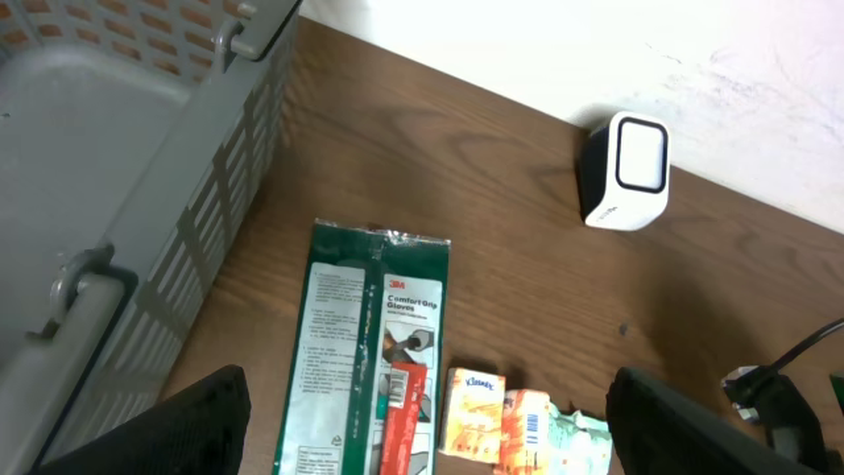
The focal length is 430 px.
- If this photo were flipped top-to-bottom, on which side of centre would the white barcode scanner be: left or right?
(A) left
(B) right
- (B) right
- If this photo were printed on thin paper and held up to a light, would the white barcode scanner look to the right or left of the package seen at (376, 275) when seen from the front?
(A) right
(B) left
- (A) right
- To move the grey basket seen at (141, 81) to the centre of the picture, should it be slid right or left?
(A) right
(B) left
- (A) right
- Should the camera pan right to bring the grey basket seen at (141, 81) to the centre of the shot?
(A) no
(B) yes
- (A) no
